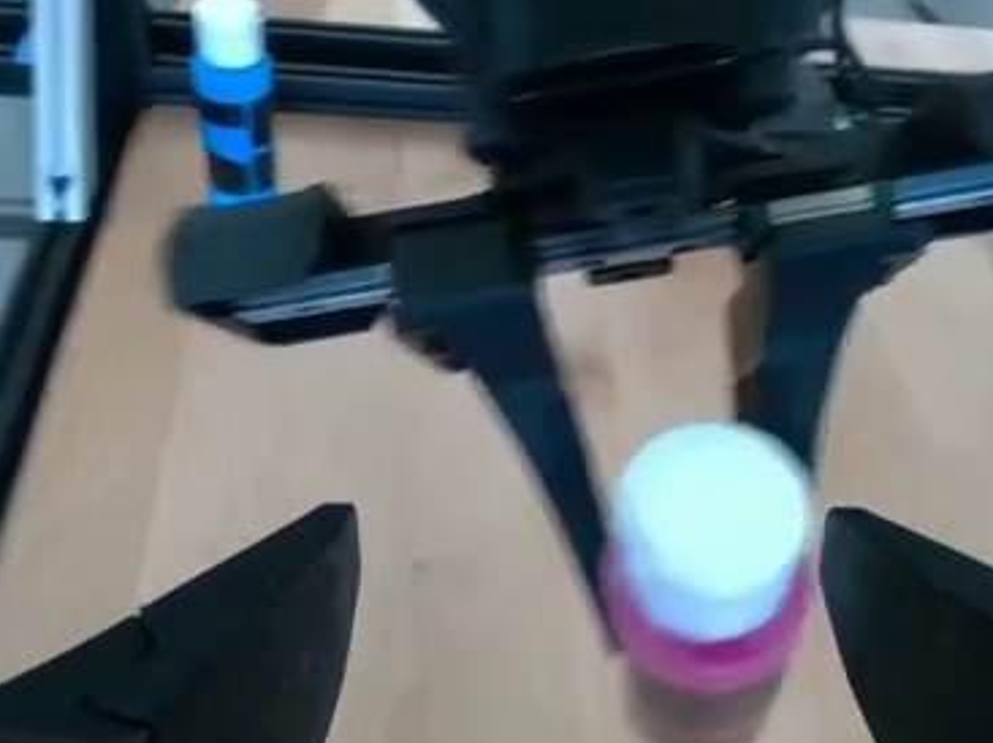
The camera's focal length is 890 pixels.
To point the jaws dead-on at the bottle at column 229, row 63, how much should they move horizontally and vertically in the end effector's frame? 0.135 meters to the left, then 0.056 meters up.
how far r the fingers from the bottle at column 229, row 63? 0.342 meters.
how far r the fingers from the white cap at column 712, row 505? 0.023 meters.
